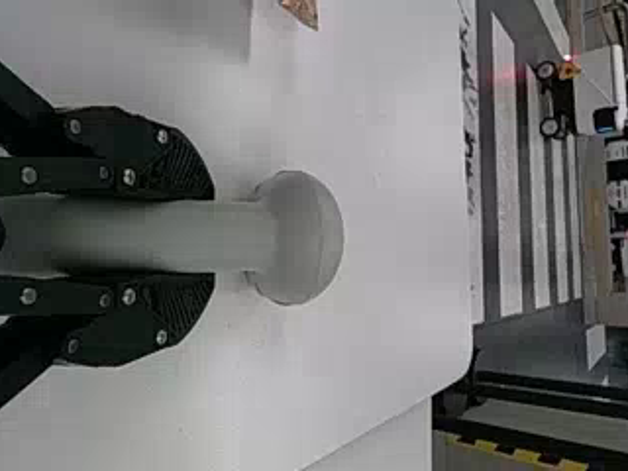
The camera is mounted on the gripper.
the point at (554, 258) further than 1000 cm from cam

No.

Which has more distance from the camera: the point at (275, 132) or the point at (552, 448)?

point at (552, 448)

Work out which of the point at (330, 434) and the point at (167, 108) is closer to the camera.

point at (167, 108)

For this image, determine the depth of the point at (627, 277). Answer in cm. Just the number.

760.6

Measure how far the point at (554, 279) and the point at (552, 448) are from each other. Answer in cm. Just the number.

347.9

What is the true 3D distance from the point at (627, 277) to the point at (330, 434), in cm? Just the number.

942.8

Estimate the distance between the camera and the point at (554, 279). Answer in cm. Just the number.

414.7

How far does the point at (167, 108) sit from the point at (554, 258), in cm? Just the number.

472.1

